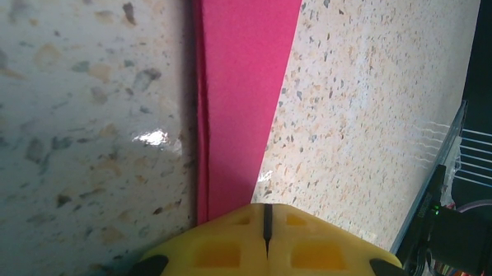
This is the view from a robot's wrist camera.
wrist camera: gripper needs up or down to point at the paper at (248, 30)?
Pointing the TCP at the paper at (248, 30) means moving it in the image up.
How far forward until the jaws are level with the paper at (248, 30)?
The gripper's remaining advance to be level with the paper at (248, 30) is 0.009 m.
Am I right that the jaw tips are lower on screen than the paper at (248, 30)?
Yes.
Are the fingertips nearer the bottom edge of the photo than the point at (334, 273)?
No.
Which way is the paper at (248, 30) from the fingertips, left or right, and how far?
In the left-right direction, the paper at (248, 30) is displaced from the claw by 0.005 m left.
